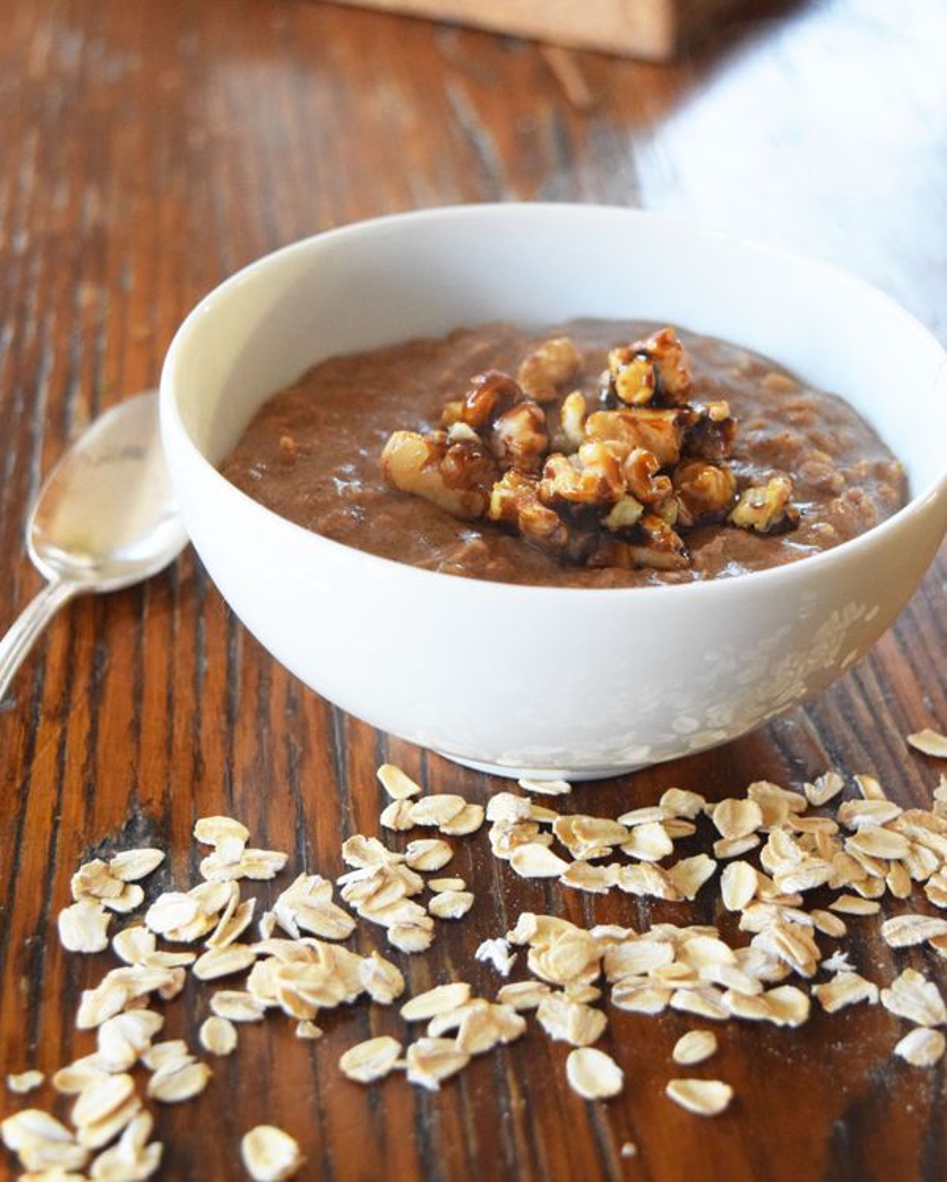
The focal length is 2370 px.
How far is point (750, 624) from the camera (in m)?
0.328
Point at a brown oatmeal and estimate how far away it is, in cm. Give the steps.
Position in the image: (431, 373)
Edge pixels: (237, 444), (900, 467)
Span in pixels = √((900 - 237)² + (467 - 444)²) = 663 px
Actual span ≈ 10.6 cm
Depth = focal length × actual span / span in pixels = 2370 × 10.6 / 663 = 37.9 cm
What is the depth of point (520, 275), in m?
0.422
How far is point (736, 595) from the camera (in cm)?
32.5
